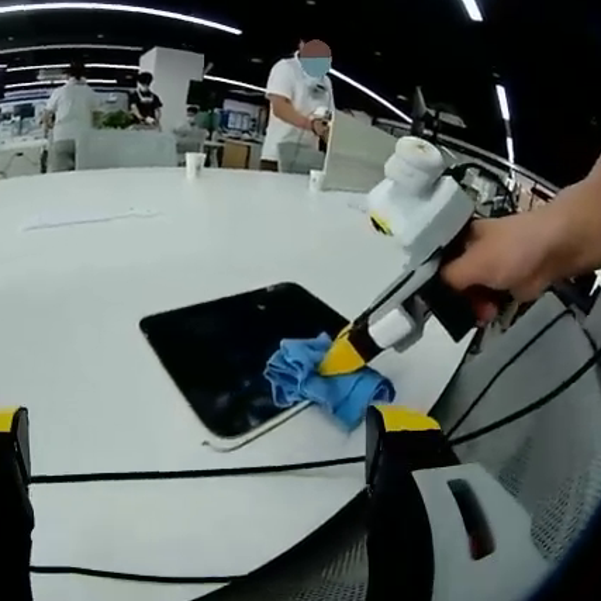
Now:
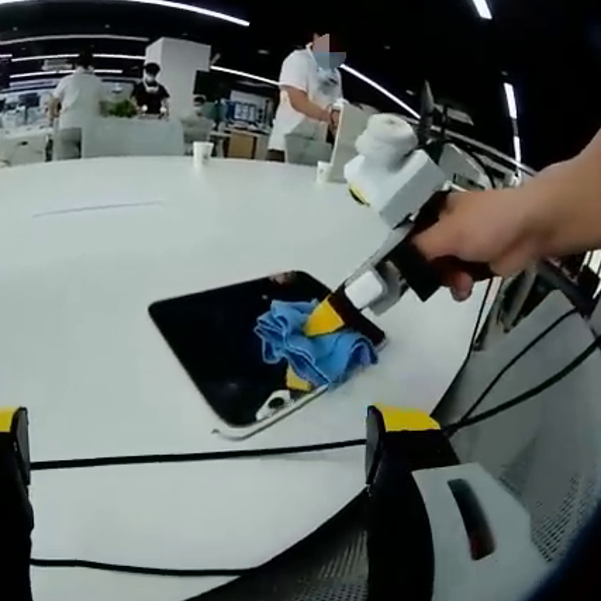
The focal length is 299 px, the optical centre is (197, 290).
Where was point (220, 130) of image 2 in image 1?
[213, 139]
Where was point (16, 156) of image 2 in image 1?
[11, 168]
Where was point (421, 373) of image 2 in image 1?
[415, 381]
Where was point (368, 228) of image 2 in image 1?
[361, 236]
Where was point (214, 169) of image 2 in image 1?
[207, 180]
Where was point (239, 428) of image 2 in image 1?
[229, 439]
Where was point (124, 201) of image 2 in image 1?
[117, 214]
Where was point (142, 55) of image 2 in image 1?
[136, 65]
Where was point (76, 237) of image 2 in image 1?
[69, 250]
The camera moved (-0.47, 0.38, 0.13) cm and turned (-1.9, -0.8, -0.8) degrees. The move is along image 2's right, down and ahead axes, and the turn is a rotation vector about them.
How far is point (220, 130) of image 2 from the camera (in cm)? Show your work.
In image 1: (213, 139)
Lens distortion: too large to triangulate
Depth ≈ 354.8 cm
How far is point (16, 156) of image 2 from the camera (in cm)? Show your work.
In image 1: (11, 168)
Lens distortion: too large to triangulate
Depth ≈ 232.5 cm
